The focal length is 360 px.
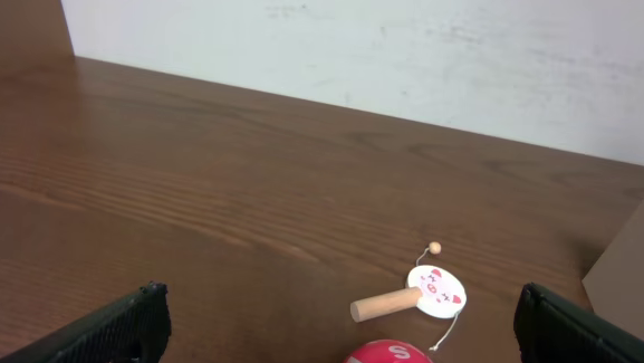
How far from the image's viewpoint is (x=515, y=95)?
0.537 m

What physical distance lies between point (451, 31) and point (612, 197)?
318 millimetres

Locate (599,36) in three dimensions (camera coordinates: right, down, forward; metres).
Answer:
(0.380, -0.198, 0.470)

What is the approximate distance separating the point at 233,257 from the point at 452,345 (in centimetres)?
18.9

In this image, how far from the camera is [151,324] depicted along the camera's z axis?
0.299 ft

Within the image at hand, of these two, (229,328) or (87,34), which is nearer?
(229,328)

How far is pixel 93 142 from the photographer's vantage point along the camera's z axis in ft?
1.434

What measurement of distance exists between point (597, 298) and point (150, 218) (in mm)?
410

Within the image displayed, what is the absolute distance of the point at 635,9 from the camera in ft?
1.463

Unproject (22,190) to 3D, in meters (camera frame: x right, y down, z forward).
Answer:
(-0.285, 0.008, 0.356)

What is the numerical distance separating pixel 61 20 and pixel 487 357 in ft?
2.576

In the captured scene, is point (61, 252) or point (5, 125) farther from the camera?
point (5, 125)

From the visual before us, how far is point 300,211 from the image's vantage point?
377 mm

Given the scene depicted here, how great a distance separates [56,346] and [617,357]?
98 millimetres

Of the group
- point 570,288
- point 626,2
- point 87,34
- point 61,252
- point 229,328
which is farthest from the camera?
point 87,34

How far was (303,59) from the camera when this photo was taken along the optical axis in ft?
1.903

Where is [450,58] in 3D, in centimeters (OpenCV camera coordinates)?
(19.2, -18.4, 52.9)

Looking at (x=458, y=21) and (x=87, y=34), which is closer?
(x=458, y=21)

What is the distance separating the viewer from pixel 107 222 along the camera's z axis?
0.334m

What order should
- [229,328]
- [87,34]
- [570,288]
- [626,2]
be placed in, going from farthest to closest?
[87,34], [626,2], [570,288], [229,328]

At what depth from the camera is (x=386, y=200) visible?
16.07 inches

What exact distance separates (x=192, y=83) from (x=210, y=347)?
1.596 ft

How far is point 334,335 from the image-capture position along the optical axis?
26.6 centimetres
